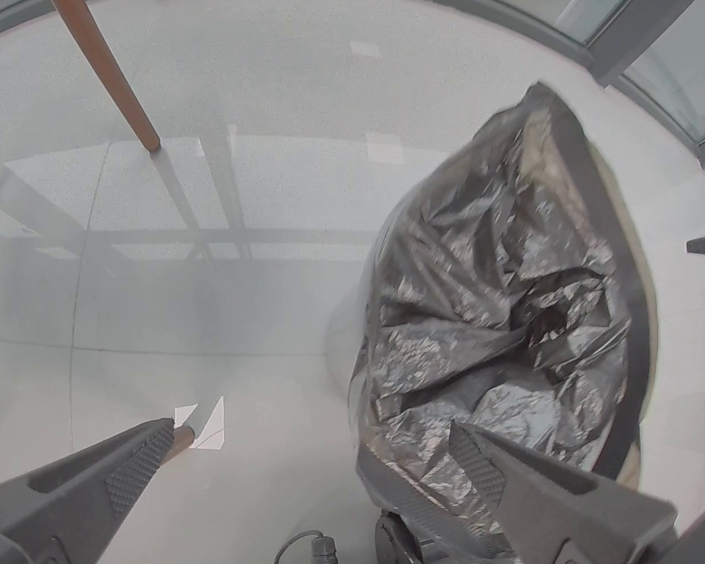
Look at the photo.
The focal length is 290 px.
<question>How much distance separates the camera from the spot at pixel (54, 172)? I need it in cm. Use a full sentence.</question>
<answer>The camera sees the spot at pixel (54, 172) at a depth of 31.5 centimetres.</answer>
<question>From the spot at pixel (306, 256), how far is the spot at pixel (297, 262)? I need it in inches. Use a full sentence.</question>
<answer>The distance of the spot at pixel (306, 256) from the spot at pixel (297, 262) is about 0.6 inches.</answer>
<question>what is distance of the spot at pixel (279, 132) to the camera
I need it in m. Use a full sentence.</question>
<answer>In this image, the depth of the spot at pixel (279, 132) is roughly 0.422 metres.</answer>
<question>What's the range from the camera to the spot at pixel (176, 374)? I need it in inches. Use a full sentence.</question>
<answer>The camera sees the spot at pixel (176, 374) at a depth of 12.4 inches.</answer>
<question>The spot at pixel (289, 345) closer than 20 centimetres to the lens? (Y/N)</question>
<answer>N</answer>
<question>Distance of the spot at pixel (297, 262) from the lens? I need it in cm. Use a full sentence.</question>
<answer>The range from the camera to the spot at pixel (297, 262) is 38.7 centimetres.</answer>
